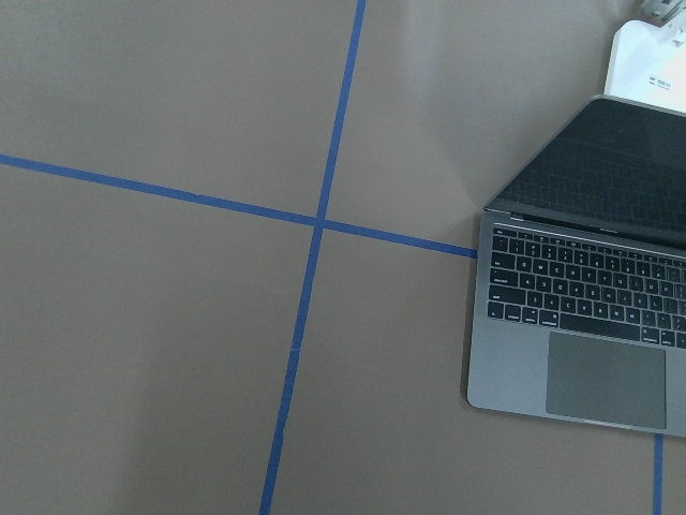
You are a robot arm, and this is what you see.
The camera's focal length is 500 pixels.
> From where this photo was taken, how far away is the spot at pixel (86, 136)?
521mm
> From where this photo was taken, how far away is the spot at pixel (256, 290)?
508mm
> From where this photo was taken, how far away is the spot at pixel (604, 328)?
536mm
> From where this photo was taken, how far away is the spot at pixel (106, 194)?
510mm
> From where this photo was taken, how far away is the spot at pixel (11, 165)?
505mm
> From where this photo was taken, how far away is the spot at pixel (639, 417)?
521mm
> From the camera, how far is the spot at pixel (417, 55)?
590mm
